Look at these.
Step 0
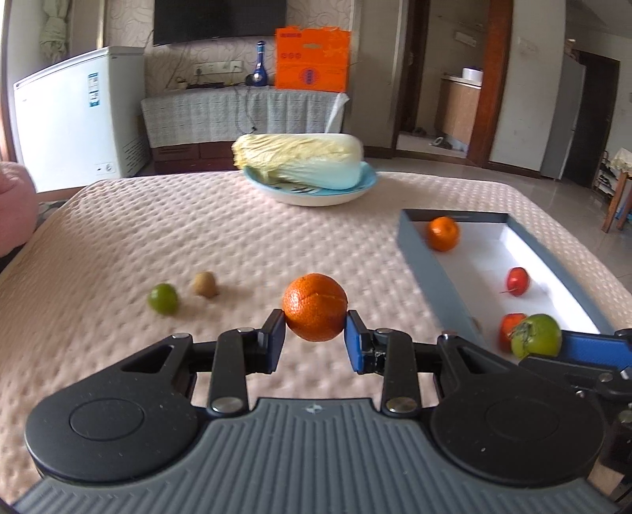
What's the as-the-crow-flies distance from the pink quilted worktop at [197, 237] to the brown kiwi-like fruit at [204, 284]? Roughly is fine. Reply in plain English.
Straight-line distance, the pink quilted worktop at [197, 237] to the brown kiwi-like fruit at [204, 284]: 10cm.
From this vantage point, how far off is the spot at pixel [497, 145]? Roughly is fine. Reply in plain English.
The camera sees the spot at pixel [497, 145] at a depth of 224cm.
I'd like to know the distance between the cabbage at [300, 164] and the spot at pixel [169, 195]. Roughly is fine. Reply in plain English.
The straight-line distance between the cabbage at [300, 164] and the spot at pixel [169, 195] is 21cm.
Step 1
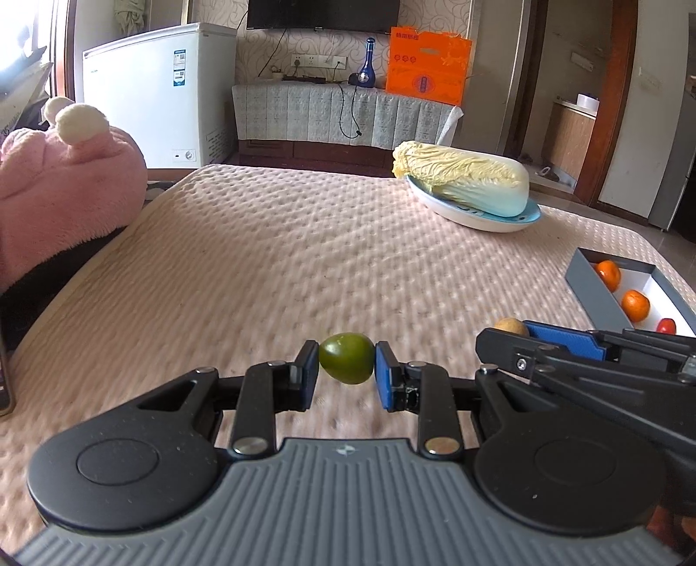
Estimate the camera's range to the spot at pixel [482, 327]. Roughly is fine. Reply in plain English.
The camera sees the spot at pixel [482, 327] at a depth of 25cm.
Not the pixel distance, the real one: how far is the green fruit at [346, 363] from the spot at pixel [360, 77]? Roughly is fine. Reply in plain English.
The spot at pixel [360, 77] lies at a distance from the green fruit at [346, 363] of about 191cm.
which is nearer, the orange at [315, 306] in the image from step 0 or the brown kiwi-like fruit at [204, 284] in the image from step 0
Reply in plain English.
In the comparison between the orange at [315, 306] in the image from step 0 and the brown kiwi-like fruit at [204, 284] in the image from step 0, the closer to the camera is the orange.
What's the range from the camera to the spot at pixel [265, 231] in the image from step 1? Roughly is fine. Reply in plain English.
The range from the camera to the spot at pixel [265, 231] in the image from step 1 is 33cm.
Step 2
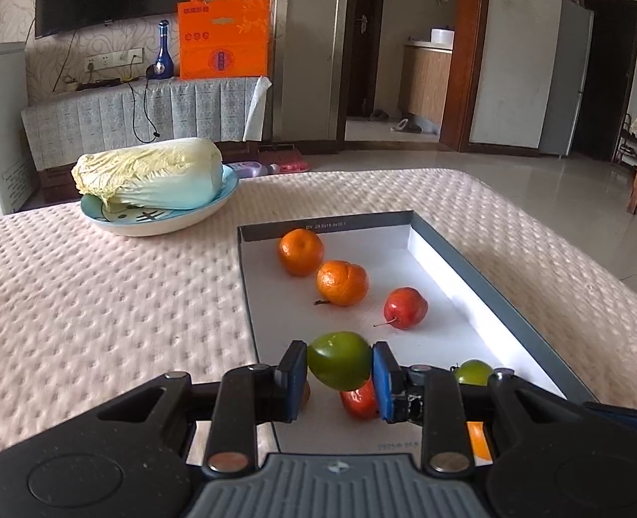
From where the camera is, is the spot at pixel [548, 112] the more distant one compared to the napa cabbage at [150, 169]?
Yes.
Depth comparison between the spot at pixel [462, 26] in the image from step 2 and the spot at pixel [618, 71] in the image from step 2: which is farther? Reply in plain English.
Between the spot at pixel [462, 26] in the image from step 2 and the spot at pixel [618, 71] in the image from step 2, the object deeper in the scene is the spot at pixel [618, 71] in the image from step 2.
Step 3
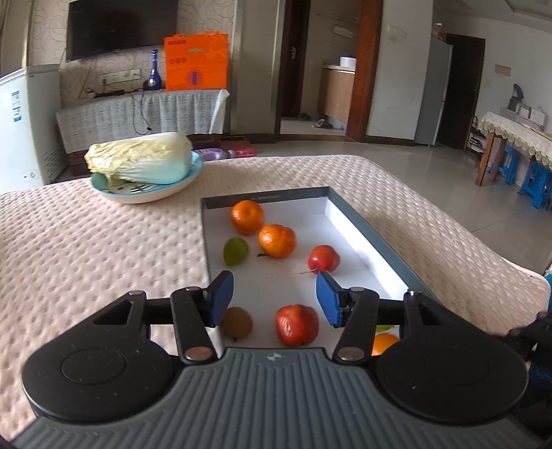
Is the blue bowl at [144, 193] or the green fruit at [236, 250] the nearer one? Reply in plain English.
Comparing how far the blue bowl at [144, 193] and the green fruit at [236, 250] are from the camera, the nearer is the green fruit.
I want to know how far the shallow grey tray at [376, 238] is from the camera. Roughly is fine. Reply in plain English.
The shallow grey tray at [376, 238] appears at a camera distance of 26cm.
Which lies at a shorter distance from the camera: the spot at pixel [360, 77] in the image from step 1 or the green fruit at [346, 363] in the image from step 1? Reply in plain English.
Comparing how far the spot at pixel [360, 77] in the image from step 1 and the green fruit at [346, 363] in the image from step 1 are from the camera, the nearer is the green fruit at [346, 363] in the image from step 1.
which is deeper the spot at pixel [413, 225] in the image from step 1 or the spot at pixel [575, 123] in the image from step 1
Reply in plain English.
Comparing the spot at pixel [413, 225] in the image from step 1 with the spot at pixel [575, 123] in the image from step 1, the object at greater depth is the spot at pixel [575, 123] in the image from step 1.
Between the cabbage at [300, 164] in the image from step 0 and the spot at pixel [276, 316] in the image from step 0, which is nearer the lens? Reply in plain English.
Comparing the spot at pixel [276, 316] in the image from step 0 with the cabbage at [300, 164] in the image from step 0, the nearer to the camera is the spot at pixel [276, 316] in the image from step 0.
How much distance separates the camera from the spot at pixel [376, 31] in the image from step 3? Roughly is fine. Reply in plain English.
In camera coordinates, the spot at pixel [376, 31] in the image from step 3 has a depth of 190cm.
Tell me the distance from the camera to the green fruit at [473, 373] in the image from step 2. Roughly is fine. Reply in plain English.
The green fruit at [473, 373] in the image from step 2 lies at roughly 20cm from the camera.
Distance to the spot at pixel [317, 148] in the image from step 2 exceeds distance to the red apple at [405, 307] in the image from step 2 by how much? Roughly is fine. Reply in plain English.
The spot at pixel [317, 148] in the image from step 2 sits deeper in the scene than the red apple at [405, 307] in the image from step 2, by 194cm.
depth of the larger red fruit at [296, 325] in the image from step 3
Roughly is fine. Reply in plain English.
Measured from the camera, the larger red fruit at [296, 325] in the image from step 3 is 17cm away.
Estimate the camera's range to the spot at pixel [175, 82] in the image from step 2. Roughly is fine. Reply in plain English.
In camera coordinates, the spot at pixel [175, 82] in the image from step 2 has a depth of 146cm.
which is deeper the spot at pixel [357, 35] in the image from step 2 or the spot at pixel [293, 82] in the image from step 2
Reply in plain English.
Out of the spot at pixel [357, 35] in the image from step 2 and the spot at pixel [293, 82] in the image from step 2, the one further from the camera is the spot at pixel [357, 35] in the image from step 2.
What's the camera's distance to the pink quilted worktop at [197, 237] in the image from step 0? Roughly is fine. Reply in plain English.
In camera coordinates, the pink quilted worktop at [197, 237] in the image from step 0 has a depth of 33cm.
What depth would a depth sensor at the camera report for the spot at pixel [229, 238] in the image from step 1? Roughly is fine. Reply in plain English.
The spot at pixel [229, 238] in the image from step 1 appears at a camera distance of 31cm.
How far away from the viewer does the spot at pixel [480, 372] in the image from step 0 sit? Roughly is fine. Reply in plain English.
The spot at pixel [480, 372] in the image from step 0 appears at a camera distance of 7cm.
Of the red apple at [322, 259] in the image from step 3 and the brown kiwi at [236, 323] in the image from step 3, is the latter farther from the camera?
No.
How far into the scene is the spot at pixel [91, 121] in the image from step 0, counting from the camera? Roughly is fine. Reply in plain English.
The spot at pixel [91, 121] in the image from step 0 sits 118cm from the camera.
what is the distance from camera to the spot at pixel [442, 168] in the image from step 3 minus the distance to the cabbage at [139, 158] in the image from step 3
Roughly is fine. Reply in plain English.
Along the optical axis, the spot at pixel [442, 168] in the image from step 3 is offset behind the cabbage at [139, 158] in the image from step 3 by 194cm.
